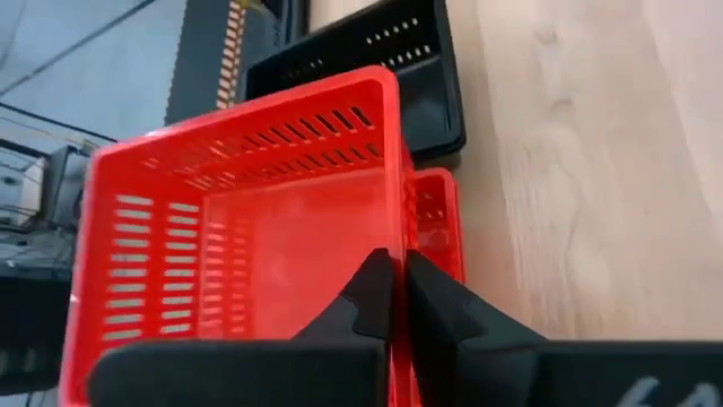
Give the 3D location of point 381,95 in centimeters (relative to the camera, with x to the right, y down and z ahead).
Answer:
(0.6, -3.7, 12.1)

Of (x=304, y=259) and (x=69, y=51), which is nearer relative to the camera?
(x=304, y=259)

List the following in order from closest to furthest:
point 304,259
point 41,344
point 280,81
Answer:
point 304,259, point 280,81, point 41,344

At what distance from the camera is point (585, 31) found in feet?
0.752

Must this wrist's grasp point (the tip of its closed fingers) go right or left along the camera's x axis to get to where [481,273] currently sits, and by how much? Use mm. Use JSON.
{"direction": "right", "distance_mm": 60}

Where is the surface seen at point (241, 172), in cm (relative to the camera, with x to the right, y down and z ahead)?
(-6.0, -1.7, 17.8)

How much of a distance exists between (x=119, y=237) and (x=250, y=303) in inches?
2.67

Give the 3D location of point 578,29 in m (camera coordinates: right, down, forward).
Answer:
(0.137, -0.113, 0.232)

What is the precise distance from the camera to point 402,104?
0.881ft

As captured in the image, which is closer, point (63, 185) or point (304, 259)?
point (304, 259)

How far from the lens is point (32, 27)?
331.1 cm

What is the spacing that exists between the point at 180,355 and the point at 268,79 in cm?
28.1

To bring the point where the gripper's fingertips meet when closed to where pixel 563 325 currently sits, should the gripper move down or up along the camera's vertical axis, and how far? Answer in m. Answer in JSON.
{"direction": "down", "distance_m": 0.043}

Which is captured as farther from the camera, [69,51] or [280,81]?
[69,51]

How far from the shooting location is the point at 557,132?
22.0 centimetres

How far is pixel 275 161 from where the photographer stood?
166 mm

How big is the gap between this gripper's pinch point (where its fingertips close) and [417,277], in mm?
24

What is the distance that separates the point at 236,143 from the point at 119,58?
2994 millimetres

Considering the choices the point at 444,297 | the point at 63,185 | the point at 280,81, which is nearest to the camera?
the point at 444,297

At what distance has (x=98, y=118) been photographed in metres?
2.364

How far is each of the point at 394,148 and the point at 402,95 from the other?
0.579ft

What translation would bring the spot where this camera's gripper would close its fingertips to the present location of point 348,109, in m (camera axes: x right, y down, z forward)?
(-0.016, -0.054, 0.021)

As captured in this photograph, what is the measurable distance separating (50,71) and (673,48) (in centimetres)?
392.8

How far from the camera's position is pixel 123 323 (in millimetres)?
164

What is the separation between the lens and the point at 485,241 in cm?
22.2

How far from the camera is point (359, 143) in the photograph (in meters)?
0.150

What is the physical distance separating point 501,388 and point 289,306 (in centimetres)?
14.6
